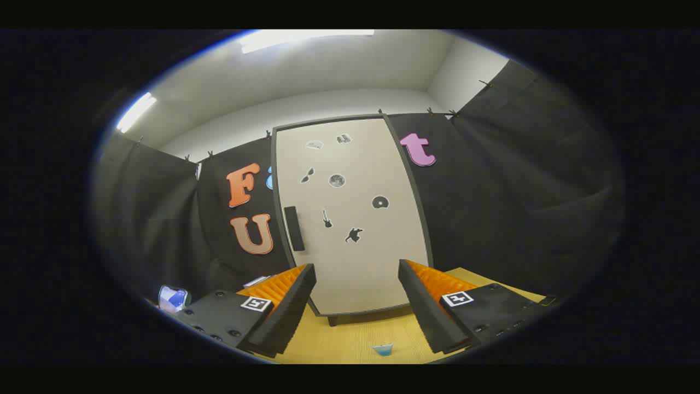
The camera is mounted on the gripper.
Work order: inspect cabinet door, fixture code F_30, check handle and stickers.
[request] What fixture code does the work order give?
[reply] F_30
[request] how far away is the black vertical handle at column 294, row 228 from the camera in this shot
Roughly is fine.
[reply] 43cm.
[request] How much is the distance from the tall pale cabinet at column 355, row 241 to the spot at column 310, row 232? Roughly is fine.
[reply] Around 12cm, point to point.
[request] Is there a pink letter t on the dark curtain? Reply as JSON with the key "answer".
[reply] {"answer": "yes"}
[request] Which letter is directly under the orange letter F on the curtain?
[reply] The letter U is directly under the orange letter F.
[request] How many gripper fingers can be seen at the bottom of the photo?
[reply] Two fingers
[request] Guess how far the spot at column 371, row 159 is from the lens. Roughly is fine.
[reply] Estimated at 49cm.
